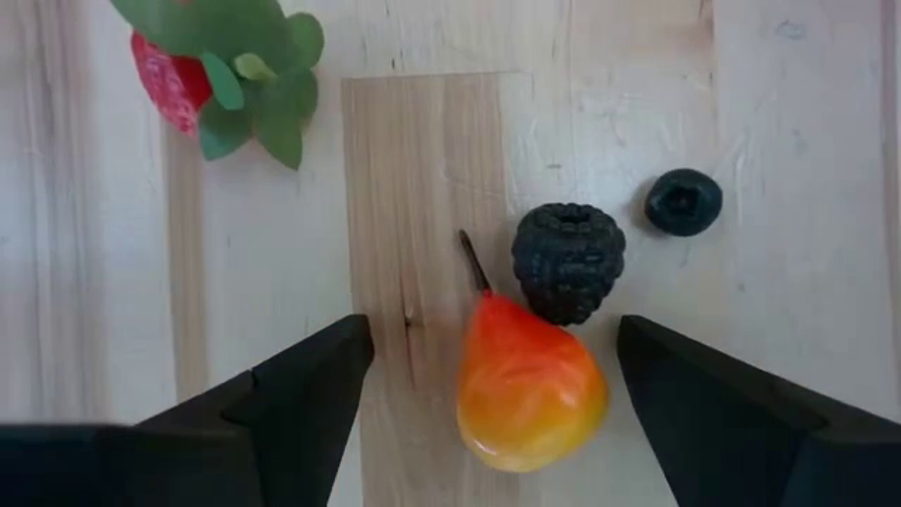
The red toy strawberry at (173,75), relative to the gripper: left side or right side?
Left
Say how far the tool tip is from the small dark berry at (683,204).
5.1 centimeters
